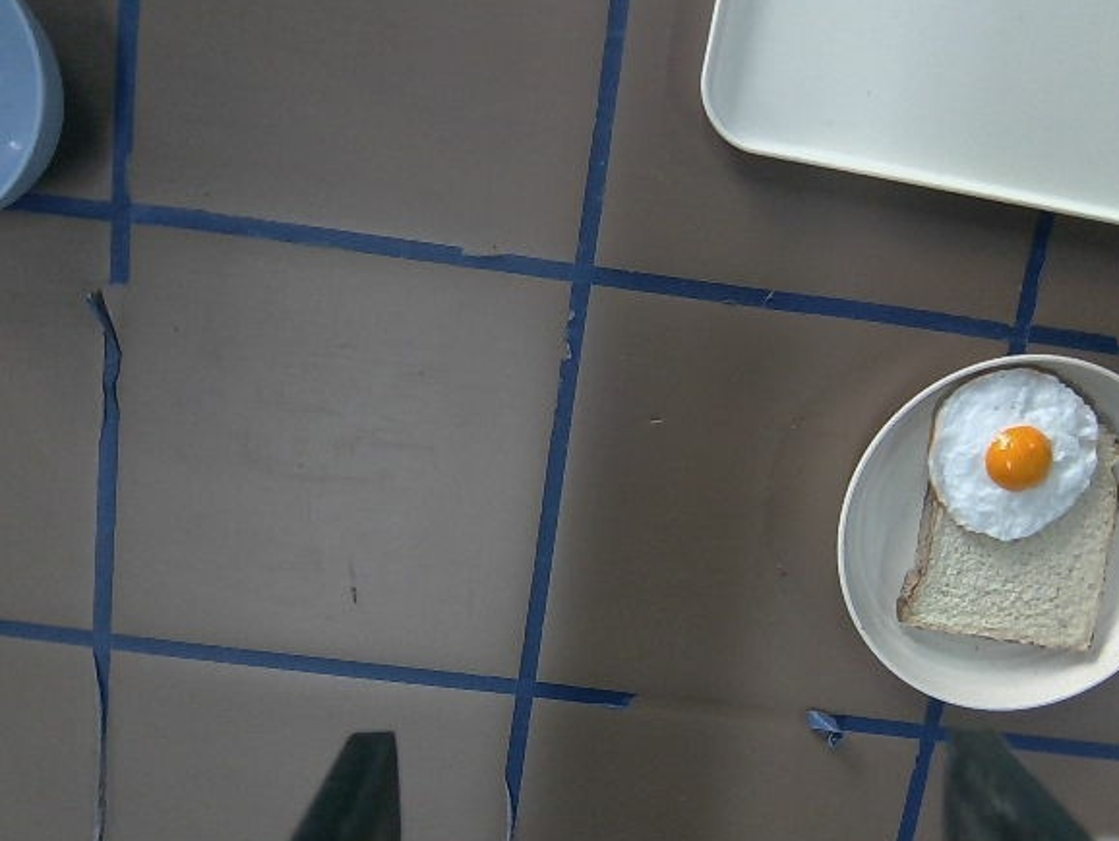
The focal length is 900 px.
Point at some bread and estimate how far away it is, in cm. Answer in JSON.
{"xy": [1028, 591], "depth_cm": 49.6}
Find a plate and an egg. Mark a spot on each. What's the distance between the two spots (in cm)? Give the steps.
Plate: pixel (957, 669), depth ≈ 51.0 cm
Egg: pixel (1011, 448), depth ≈ 46.5 cm
Offset across the image ≈ 12.7 cm
Depth offset = 51.0 - 46.5 = 4.5 cm
Distance = sqrt(offset across the image^2 + depth offset^2) = sqrt(12.7^2 + 4.5^2) = 13.5 cm
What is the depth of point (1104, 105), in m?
0.467
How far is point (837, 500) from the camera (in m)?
0.503
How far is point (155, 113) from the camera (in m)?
0.456
